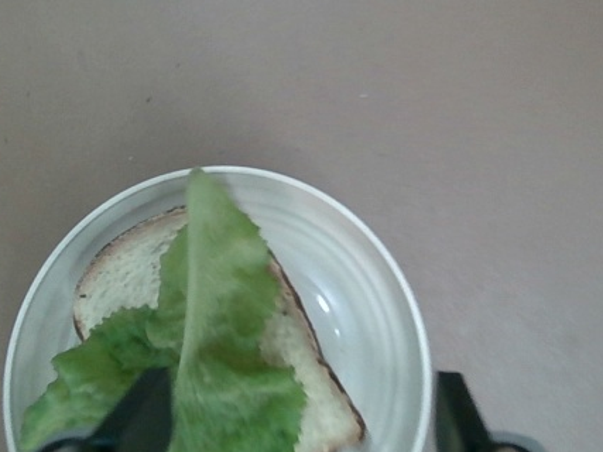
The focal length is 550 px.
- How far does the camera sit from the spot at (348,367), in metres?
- 0.268 m.
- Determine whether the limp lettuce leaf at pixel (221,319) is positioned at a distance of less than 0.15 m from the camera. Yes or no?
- No.
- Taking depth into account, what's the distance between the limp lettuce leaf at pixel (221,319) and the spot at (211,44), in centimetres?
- 15.5 cm.
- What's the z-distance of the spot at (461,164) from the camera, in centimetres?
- 28.4 cm.
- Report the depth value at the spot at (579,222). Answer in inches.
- 10.8 in.
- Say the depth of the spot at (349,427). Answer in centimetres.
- 25.7 cm.
